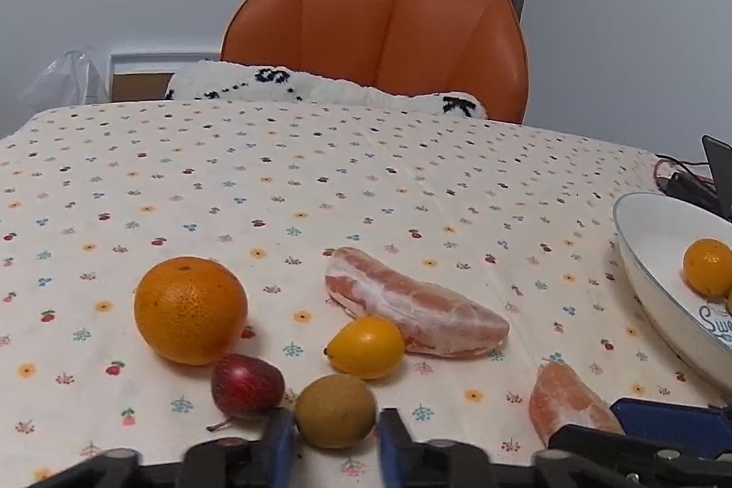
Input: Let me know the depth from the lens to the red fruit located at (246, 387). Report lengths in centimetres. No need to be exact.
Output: 16 cm
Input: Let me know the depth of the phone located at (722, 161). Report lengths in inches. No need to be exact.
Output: 16 in
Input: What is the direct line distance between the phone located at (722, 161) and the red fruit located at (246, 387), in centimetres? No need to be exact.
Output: 50 cm
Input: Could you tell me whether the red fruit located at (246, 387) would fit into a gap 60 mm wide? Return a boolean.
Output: true
